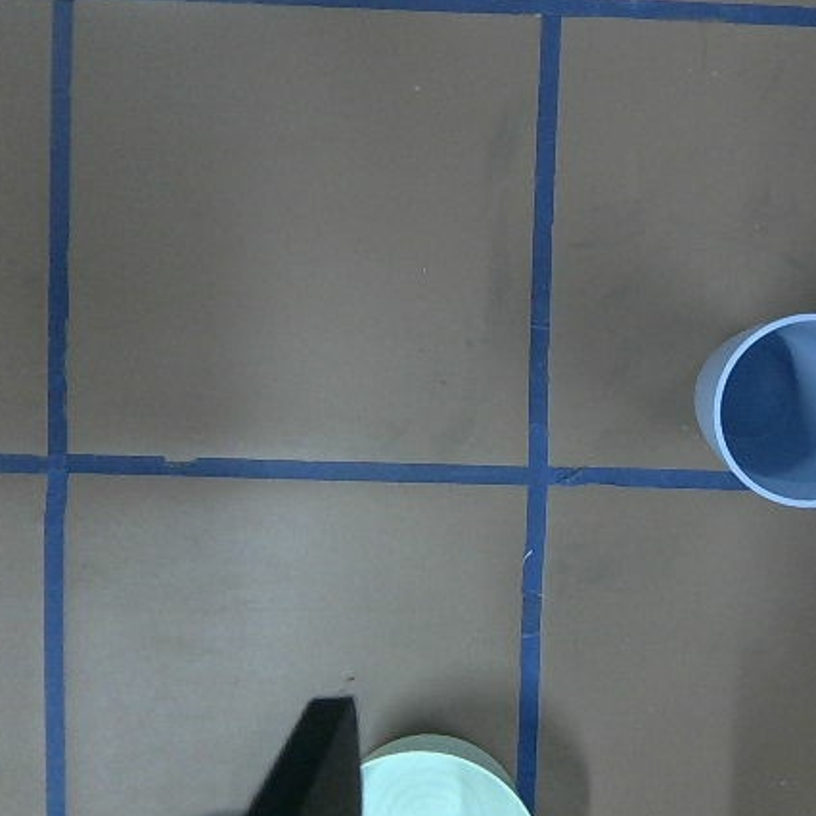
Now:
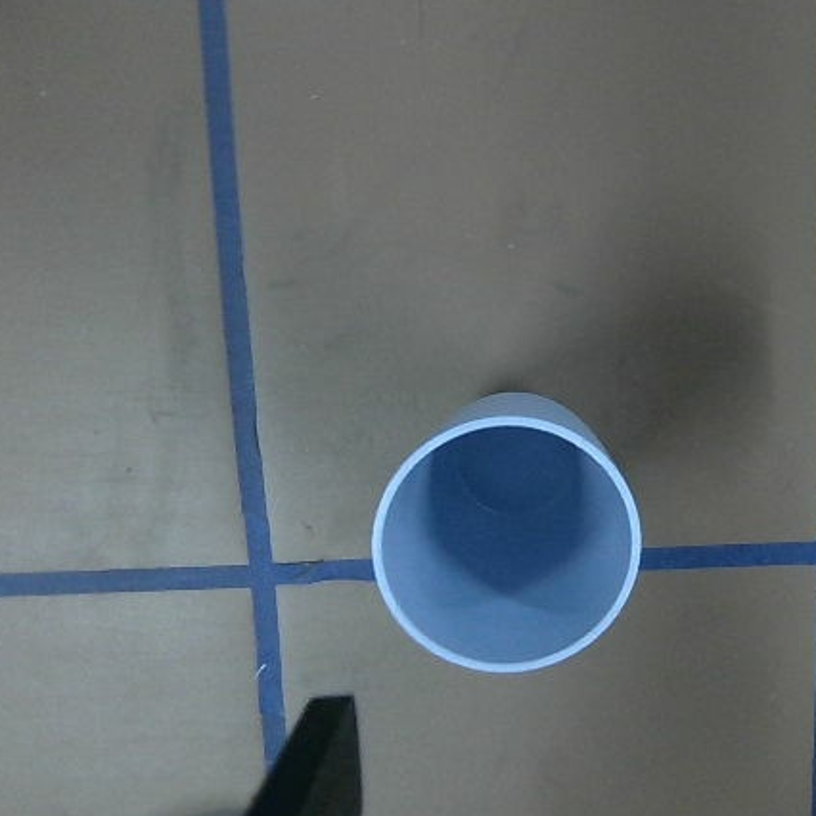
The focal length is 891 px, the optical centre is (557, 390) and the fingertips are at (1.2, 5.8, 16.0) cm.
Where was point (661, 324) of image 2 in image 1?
out of view
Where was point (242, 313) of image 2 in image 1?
[546, 265]
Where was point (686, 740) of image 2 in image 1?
out of view
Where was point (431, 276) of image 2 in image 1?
[692, 247]
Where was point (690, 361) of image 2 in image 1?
out of view
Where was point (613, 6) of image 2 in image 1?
out of view
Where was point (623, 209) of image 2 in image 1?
out of view
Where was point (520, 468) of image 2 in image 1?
[746, 403]
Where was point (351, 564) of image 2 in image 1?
[608, 471]
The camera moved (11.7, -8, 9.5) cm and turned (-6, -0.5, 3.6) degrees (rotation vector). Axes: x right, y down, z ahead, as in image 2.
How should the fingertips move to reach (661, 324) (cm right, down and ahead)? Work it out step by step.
In image 1: out of view, so can't triangulate
Estimated depth ≈ 35.4 cm
Right of the camera = (x − centre x) × depth ÷ focal length = (661 − 557) × 35.4 ÷ 891 = 4.1 cm
Down from the camera = (y − centre y) × depth ÷ focal length = (324 − 390) × 35.4 ÷ 891 = -2.6 cm
Offset = (right, down, depth) − fingertips = (4.1, -2.6, 35.4) − (1.2, 5.8, 16.0) = (2.9, -8.4, 19.4) cm
Between the fingers? no
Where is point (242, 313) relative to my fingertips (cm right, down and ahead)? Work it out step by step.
In image 1: (546, 265)
Lens distortion: small
Without the rotation = (546, 265) rotated by (6, 0.5, -3.6) degrees = (543, 169)
Parallax in x = 543 − 242 = 301 px
Pixels from centre = 543 − 557 = -14 px
Depth = (focal length × move right − pixels from centre × move ahead) ÷ parallax = (891 × 11.7 − (-14) × 9.5) ÷ 301 = (10424.7 − (-133)) ÷ 301 = 10557.7 ÷ 301 = 35.1 cm
Right of the camera = (x − centre x) × depth ÷ focal length = (242 − 557) × 35.1 ÷ 891 = -12.4 cm
Down from the camera = (y − centre y) × depth ÷ focal length = (313 − 390) × 35.1 ÷ 891 = -3.0 cm
Offset = (right, down, depth) − fingertips = (-12.4, -3.0, 35.1) − (1.2, 5.8, 16.0) = (-13.6, -8.8, 19.1) cm
Between the fingers? no
